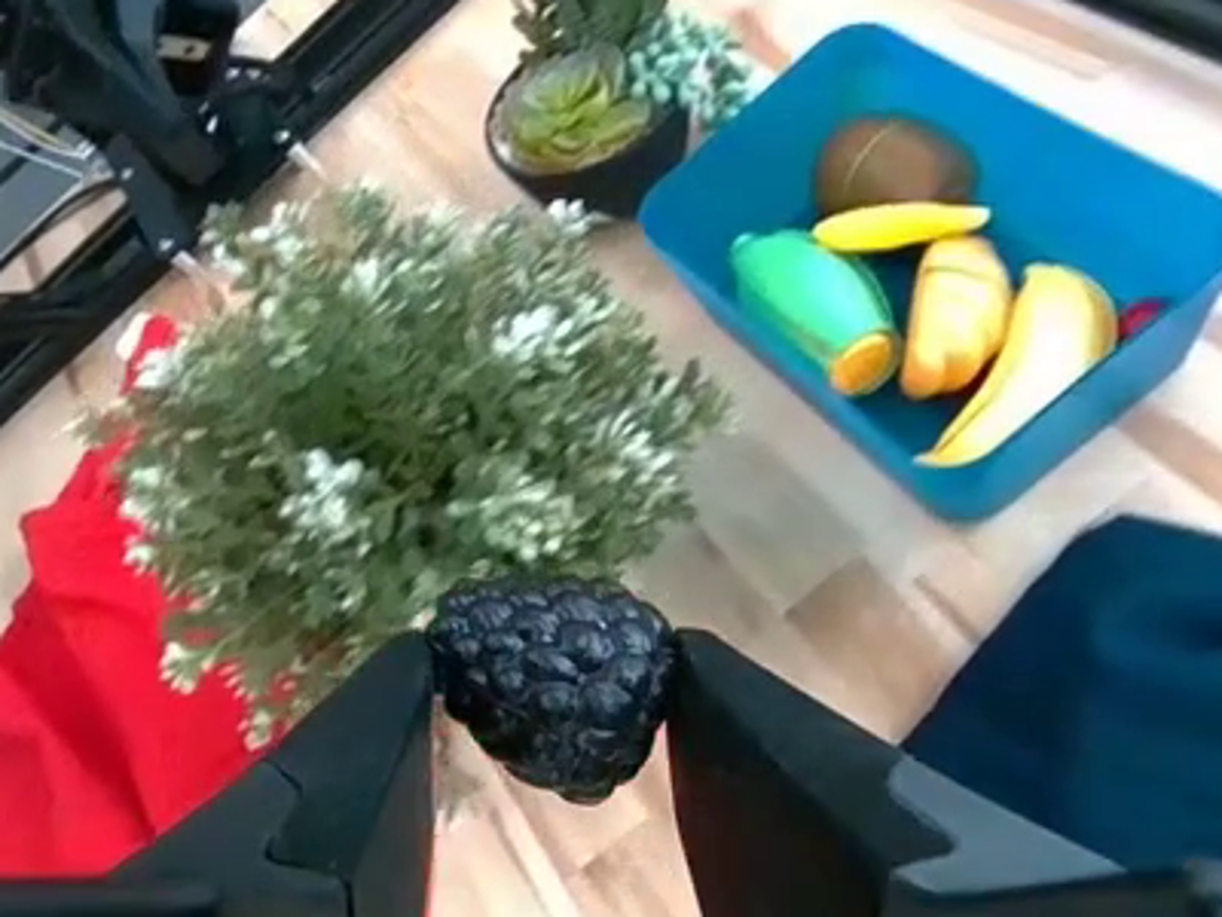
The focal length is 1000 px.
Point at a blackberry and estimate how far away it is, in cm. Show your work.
Position in the image: (554, 646)
Opposite edges: (544, 785), (554, 581)
Span in the image = √((554 - 544)² + (785 - 581)²) = 204 px
Real span ≈ 2.1 cm
Distance = focal length × real span / span in the image = 1000 × 2.1 / 204 = 10.3 cm
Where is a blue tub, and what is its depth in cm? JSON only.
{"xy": [1098, 212], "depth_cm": 35.7}
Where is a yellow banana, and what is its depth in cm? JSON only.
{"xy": [887, 227], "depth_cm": 38.9}
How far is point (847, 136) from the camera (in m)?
0.414
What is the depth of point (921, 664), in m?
0.357
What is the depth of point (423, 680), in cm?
9.2
